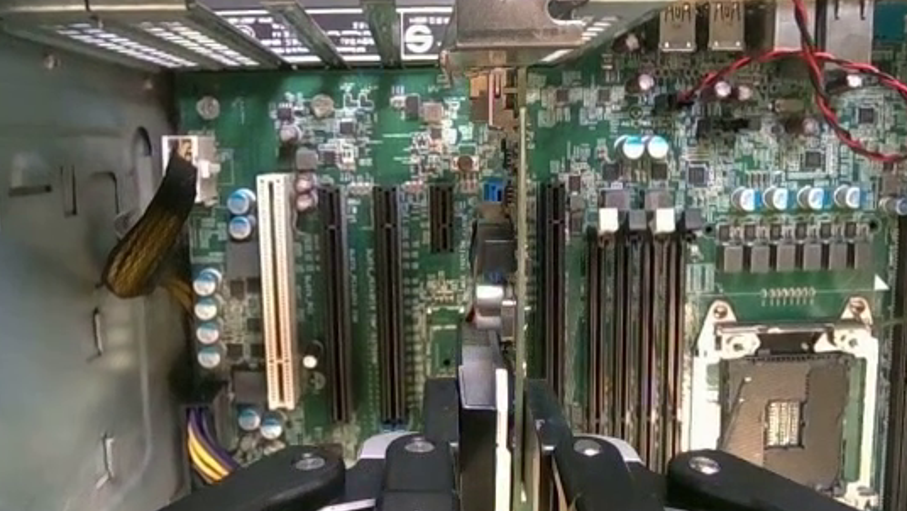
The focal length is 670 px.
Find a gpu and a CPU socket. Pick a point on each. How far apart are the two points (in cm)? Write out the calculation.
Gpu: pixel (484, 376), depth ≈ 14.4 cm
CPU socket: pixel (784, 408), depth ≈ 26.3 cm
Gap in the image plane ≈ 13.5 cm
Depth gap = 26.3 − 14.4 = 11.9 cm
Total distance = √(gap in the image plane² + depth gap²) = √(13.5² + 11.9²) = 18.0 cm
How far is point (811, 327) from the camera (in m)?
0.255
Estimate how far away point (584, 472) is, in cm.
10.2
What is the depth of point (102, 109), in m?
0.199
